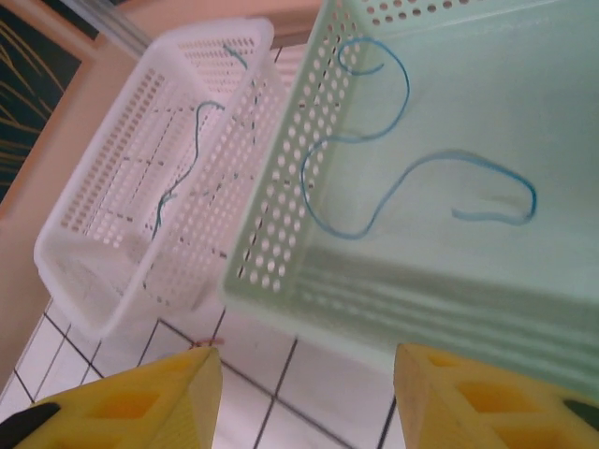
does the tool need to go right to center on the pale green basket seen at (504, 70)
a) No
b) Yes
b)
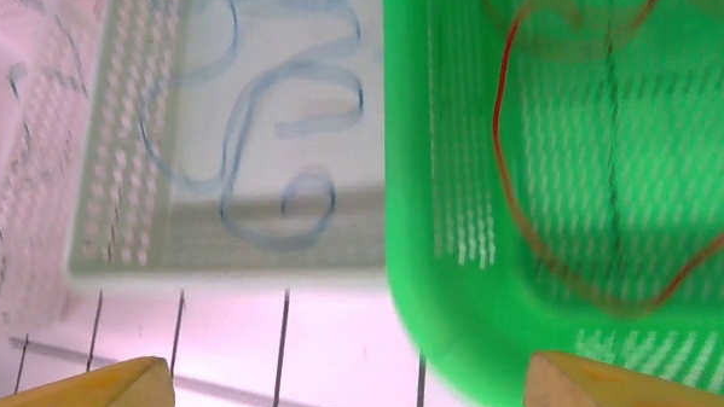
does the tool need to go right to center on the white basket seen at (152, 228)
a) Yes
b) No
b)
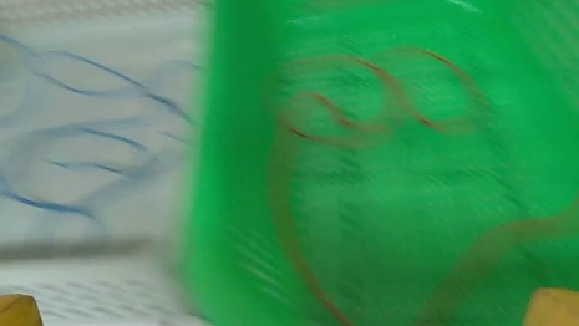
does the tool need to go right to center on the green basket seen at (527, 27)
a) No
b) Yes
b)
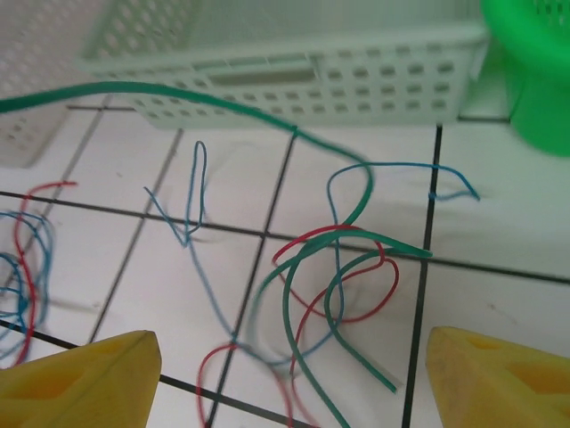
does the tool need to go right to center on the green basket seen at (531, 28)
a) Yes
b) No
a)
